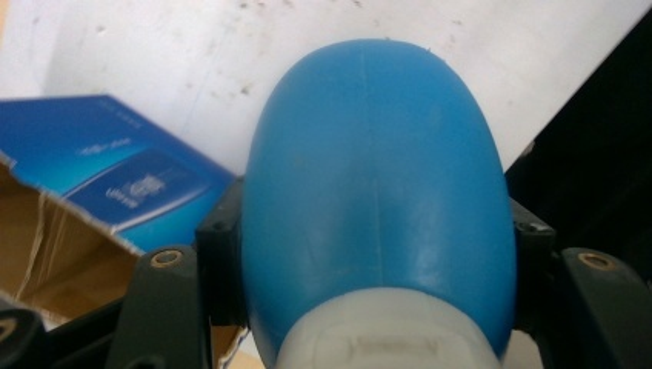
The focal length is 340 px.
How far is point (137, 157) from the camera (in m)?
0.283
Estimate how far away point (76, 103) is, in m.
0.300
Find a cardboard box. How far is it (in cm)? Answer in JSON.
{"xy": [111, 191], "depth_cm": 23.4}
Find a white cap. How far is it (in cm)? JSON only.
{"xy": [377, 328], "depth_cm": 5.4}
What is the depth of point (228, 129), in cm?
34.4
